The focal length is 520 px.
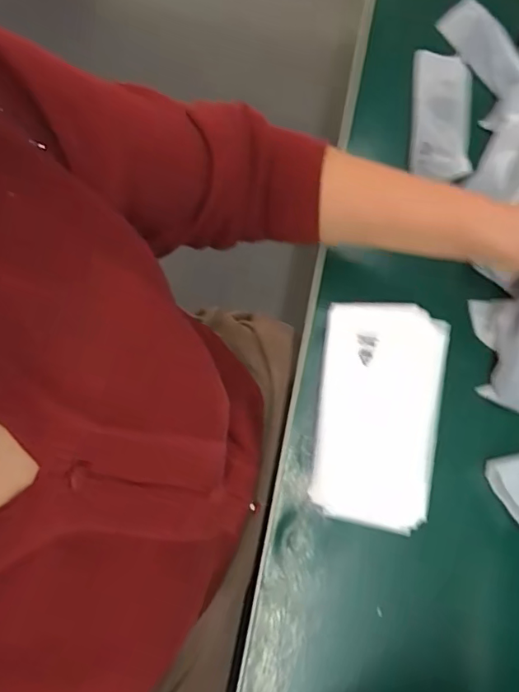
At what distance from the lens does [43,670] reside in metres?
0.230

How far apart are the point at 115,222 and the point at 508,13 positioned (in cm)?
59.3

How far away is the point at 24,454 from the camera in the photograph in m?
0.230

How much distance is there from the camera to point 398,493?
1.378ft

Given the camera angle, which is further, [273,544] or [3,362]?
[273,544]

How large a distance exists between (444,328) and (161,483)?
0.291 m

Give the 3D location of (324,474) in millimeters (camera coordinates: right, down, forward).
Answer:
(52, 104, 424)

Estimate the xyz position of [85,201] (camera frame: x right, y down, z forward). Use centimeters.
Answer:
(-8.7, -7.2, 26.2)

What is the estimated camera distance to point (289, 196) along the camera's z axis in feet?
1.359

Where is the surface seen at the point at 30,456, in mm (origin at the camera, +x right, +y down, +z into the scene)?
(-101, 49, 232)

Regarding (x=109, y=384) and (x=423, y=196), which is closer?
(x=109, y=384)

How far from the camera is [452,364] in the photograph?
466mm

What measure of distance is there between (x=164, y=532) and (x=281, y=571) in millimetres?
159

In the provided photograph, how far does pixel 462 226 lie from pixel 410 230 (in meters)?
0.037

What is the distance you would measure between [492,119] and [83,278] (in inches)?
17.58

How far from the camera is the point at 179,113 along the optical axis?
33.6cm

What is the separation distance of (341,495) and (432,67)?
1.395ft

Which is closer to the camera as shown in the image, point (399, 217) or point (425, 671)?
point (399, 217)

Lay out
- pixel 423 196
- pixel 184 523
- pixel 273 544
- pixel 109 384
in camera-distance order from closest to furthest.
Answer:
pixel 109 384 < pixel 184 523 < pixel 423 196 < pixel 273 544

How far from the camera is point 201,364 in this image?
13.16 inches

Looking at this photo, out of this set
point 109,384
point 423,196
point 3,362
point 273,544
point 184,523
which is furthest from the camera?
point 273,544

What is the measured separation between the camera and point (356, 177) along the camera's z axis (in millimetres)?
390

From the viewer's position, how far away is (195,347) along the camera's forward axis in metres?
0.336
